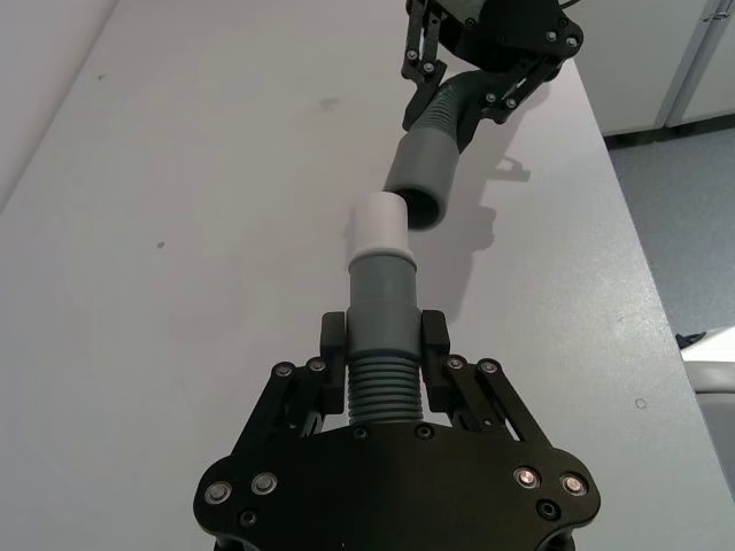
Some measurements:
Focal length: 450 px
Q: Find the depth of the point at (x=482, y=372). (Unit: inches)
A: 5.7 in
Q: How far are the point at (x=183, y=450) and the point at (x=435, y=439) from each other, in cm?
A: 17.5 cm
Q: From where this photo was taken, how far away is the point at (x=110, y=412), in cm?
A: 25.4 cm
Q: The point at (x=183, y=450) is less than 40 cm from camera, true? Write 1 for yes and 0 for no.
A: 1
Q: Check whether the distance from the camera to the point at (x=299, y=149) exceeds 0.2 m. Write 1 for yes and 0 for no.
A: 1
